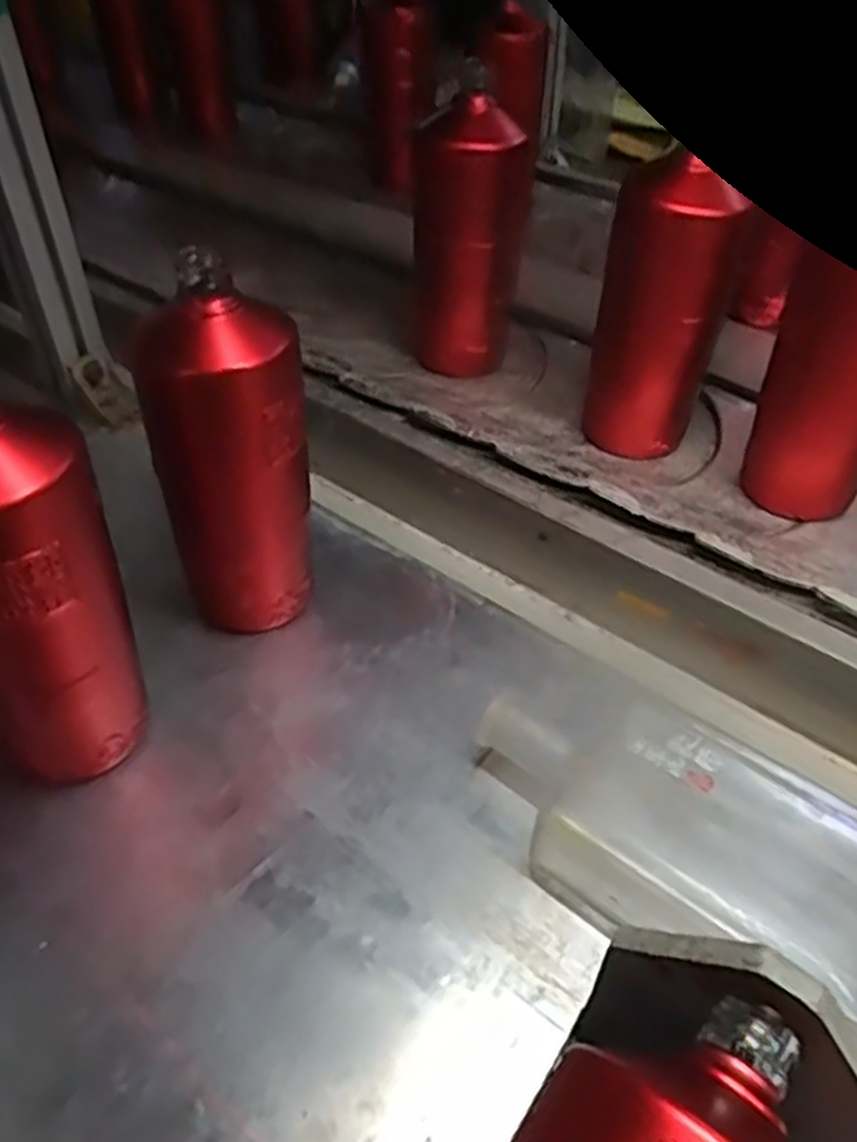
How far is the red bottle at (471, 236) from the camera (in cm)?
64.3
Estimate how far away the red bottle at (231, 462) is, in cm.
46.6
